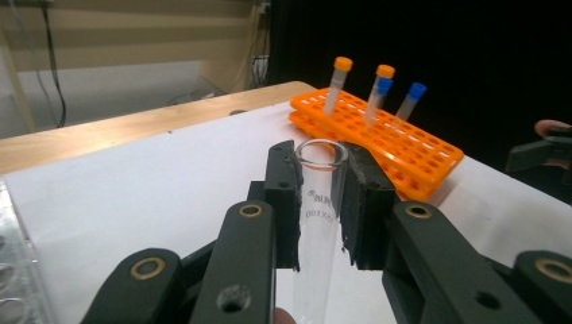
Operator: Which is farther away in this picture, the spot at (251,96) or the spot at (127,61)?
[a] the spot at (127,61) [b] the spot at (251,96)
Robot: [a] the spot at (127,61)
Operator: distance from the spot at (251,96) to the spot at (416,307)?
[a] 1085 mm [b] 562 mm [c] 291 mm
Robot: [b] 562 mm
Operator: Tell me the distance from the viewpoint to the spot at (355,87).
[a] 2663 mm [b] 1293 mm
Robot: [b] 1293 mm
